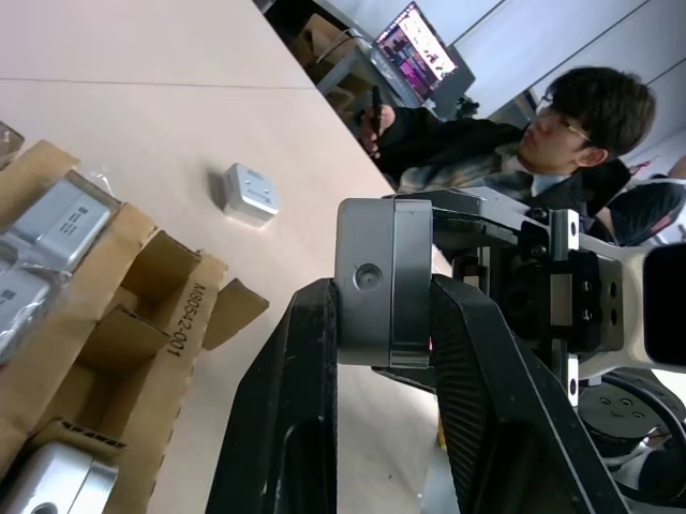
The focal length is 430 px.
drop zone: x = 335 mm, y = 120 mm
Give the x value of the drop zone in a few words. 335 mm
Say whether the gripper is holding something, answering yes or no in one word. Yes
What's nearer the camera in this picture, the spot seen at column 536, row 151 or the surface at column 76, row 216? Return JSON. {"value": "surface at column 76, row 216"}
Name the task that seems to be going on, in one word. Packing
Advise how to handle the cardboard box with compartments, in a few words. Gently, without bending its dividers
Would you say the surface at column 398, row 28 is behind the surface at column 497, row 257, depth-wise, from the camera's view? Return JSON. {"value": true}
